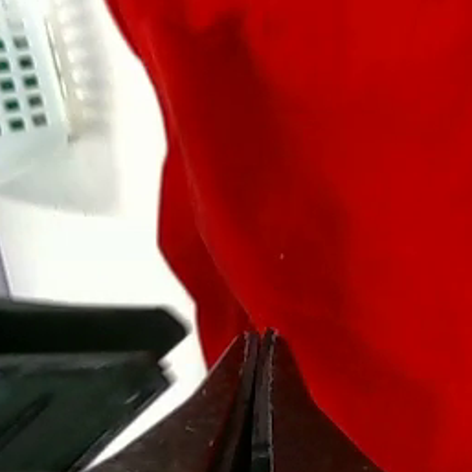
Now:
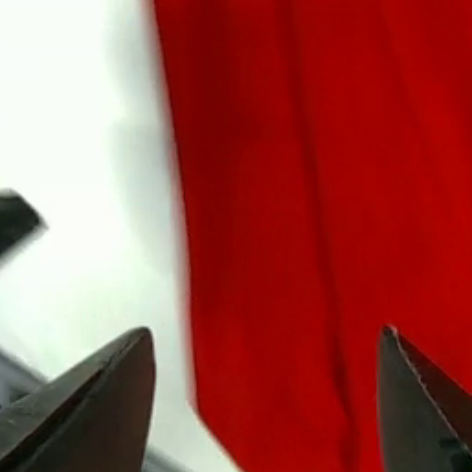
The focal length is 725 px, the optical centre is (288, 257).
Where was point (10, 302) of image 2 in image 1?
out of view
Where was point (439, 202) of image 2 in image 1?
out of view
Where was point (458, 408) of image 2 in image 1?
on the gripper
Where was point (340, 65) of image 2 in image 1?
out of view
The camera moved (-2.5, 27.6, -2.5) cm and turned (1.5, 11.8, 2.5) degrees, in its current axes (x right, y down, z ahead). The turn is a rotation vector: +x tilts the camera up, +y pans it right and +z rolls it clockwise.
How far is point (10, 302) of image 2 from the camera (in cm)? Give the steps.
In image 1: out of view, so can't triangulate
Estimated depth ≈ 64.0 cm
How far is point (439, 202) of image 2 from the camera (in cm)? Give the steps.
In image 1: out of view, so can't triangulate
Estimated depth ≈ 28.4 cm
